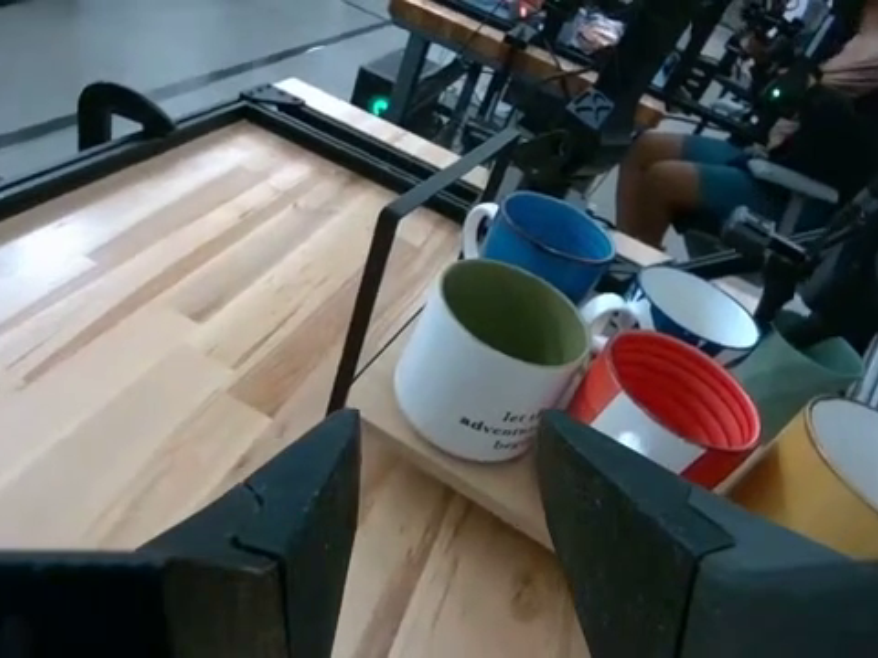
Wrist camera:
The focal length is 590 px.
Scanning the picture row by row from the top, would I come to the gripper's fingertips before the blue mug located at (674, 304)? no
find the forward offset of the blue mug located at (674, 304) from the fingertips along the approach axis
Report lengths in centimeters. 25.8
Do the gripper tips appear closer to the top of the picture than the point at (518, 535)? yes
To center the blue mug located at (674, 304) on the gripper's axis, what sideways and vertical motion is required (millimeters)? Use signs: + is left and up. (-159, -53)
